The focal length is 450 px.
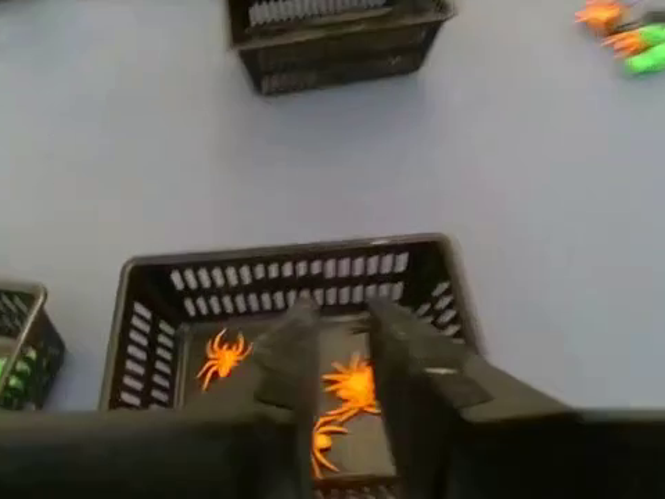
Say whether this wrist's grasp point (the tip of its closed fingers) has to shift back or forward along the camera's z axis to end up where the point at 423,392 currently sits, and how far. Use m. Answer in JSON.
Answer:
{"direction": "back", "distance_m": 0.035}

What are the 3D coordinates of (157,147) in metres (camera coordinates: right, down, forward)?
(-0.127, -0.074, 0.318)

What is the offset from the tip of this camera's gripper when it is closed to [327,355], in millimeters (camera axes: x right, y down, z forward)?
(-5, 37, 127)

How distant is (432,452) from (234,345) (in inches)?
7.08

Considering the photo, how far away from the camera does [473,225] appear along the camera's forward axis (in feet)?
0.92

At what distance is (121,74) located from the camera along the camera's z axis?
0.36 m

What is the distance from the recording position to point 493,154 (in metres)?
0.31

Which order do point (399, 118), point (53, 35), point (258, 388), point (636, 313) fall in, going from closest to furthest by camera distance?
point (258, 388), point (636, 313), point (399, 118), point (53, 35)

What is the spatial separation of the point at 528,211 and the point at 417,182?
69 millimetres

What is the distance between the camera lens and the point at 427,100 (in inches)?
13.23

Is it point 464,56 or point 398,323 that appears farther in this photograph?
point 464,56

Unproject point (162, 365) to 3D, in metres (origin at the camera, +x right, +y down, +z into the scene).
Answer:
(-0.085, 0.058, 0.218)

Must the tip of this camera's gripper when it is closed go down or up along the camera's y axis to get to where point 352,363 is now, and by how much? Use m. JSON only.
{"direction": "down", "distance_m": 0.040}

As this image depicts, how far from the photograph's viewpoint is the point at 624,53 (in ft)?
1.17

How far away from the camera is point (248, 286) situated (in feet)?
0.74

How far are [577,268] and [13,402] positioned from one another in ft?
0.98

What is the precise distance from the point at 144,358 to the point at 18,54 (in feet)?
1.12

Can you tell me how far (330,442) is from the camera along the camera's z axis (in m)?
0.21

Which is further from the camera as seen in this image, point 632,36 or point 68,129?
point 632,36

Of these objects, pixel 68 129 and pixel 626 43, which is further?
pixel 626 43

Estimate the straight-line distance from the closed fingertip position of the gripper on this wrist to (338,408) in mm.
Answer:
126

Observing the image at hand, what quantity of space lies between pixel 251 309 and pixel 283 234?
0.06 m

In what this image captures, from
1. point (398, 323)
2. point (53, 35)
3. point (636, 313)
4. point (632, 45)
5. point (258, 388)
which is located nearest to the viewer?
point (258, 388)

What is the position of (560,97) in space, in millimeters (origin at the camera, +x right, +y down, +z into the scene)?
(162, -109, 336)

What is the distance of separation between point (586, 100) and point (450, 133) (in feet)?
0.34

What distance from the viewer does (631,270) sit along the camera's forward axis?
0.868ft

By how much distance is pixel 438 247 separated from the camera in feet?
0.69
